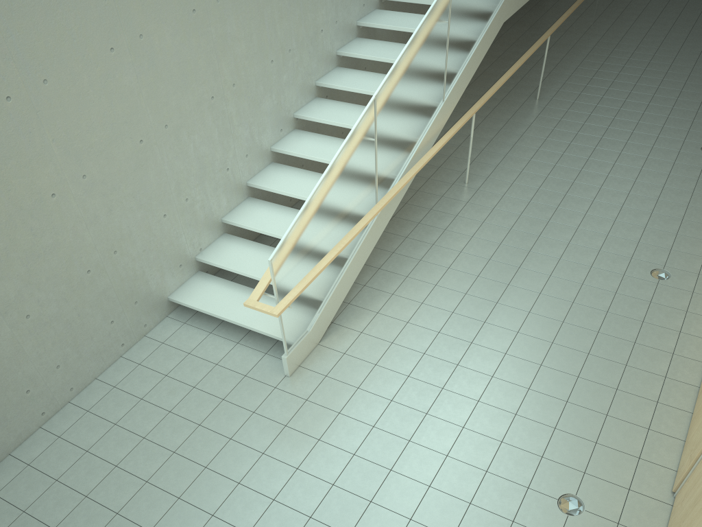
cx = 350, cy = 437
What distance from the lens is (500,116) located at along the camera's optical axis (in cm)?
824

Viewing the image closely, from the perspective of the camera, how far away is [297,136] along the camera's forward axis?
6362 millimetres

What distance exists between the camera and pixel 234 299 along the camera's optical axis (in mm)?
5602

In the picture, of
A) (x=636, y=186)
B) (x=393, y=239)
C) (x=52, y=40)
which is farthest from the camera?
(x=636, y=186)

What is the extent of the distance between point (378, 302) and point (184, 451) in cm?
242

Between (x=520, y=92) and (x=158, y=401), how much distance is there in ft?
24.3

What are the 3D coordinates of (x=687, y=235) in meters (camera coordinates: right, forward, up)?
(3.59, 6.21, 2.16)

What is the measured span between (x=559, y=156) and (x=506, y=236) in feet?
6.60

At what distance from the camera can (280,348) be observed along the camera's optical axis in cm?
538

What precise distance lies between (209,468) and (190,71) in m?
3.38

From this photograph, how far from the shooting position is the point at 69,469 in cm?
461

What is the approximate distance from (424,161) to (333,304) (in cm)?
177

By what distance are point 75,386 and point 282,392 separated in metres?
1.82

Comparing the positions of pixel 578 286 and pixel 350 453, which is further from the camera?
pixel 578 286

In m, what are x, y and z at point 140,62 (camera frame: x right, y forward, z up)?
(-1.63, 4.50, 2.90)

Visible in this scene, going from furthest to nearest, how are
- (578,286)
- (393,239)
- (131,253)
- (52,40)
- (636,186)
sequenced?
1. (636,186)
2. (393,239)
3. (578,286)
4. (131,253)
5. (52,40)

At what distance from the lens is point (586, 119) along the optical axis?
806cm

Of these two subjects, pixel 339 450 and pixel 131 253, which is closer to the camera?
pixel 339 450

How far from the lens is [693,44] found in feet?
31.6

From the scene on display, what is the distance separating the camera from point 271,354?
534cm

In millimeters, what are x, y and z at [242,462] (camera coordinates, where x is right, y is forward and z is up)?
(-852, 4569, -189)

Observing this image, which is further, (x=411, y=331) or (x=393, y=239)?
(x=393, y=239)

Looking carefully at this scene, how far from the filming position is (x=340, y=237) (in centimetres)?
508
